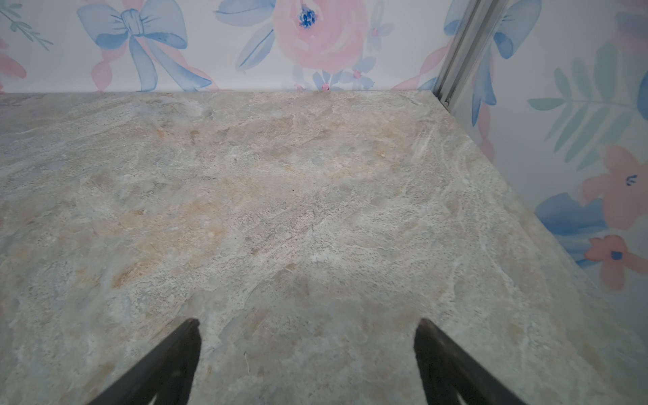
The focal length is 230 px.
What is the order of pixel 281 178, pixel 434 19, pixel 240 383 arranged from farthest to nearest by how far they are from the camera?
pixel 434 19 > pixel 281 178 > pixel 240 383

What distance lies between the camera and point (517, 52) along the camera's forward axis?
1.021ft

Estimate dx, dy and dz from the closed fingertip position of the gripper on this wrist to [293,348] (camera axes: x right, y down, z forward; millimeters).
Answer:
(-12, 44, 62)

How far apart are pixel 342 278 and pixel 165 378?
13.8cm

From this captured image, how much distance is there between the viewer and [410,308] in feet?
0.58

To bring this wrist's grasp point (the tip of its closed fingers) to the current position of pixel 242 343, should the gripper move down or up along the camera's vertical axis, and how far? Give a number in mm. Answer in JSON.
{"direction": "down", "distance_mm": 41}

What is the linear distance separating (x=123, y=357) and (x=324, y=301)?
0.14m

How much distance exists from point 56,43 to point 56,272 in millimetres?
360

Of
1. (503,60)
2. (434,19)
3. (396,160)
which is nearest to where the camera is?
(396,160)

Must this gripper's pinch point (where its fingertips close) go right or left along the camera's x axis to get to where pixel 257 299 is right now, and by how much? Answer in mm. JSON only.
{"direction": "left", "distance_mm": 42}

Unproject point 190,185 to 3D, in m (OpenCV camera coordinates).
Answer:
(-0.130, -0.018, 0.248)

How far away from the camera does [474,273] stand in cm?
19.7

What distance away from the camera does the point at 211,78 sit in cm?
38.8

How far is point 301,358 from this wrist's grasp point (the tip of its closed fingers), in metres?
0.08

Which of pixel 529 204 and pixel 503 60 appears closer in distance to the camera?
pixel 529 204

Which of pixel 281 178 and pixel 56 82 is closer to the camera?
pixel 281 178

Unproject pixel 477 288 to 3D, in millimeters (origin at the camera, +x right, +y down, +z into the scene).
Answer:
(140, 67, 189)

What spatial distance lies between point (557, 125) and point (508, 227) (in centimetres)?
15.1

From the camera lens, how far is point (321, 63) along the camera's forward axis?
0.39 metres

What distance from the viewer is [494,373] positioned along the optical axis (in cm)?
15.2

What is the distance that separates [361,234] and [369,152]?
122 millimetres

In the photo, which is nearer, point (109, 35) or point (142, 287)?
point (142, 287)

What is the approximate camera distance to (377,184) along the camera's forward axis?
26.0cm

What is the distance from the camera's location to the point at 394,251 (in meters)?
0.21

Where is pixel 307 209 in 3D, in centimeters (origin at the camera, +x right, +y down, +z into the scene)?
(-0.3, 0.6, 23.4)

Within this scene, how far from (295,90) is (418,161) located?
0.23 meters

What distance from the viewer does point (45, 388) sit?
0.455 feet
